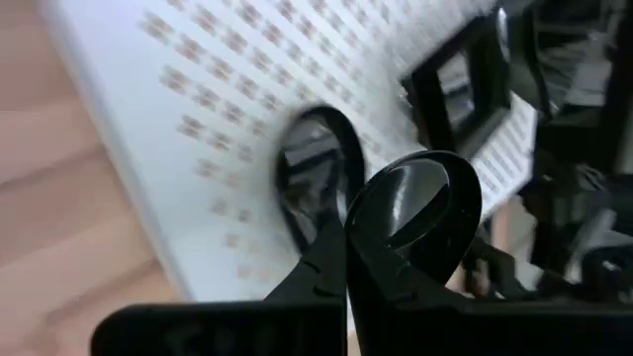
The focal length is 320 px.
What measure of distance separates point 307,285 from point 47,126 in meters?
0.23

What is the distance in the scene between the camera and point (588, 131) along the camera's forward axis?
693mm

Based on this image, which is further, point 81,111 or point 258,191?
point 81,111

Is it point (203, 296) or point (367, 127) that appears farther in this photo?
point (367, 127)

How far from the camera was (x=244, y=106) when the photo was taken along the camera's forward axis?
0.392ft

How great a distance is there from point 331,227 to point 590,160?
85.5 cm

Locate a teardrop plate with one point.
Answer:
(415, 212)

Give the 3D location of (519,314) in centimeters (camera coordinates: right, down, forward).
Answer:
(2.3, 1.5, 3.6)

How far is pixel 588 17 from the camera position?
0.709 ft

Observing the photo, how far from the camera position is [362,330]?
0.08m

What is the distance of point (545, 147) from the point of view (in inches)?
30.53

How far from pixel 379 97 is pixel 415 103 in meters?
0.02

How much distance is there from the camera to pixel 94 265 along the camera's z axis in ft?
0.78

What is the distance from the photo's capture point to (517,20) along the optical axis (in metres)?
0.17

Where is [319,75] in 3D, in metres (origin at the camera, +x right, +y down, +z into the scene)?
(0.000, -0.045, 0.137)

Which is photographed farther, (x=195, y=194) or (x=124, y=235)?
(x=124, y=235)

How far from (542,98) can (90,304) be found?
0.35 meters

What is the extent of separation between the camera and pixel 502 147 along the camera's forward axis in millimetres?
267
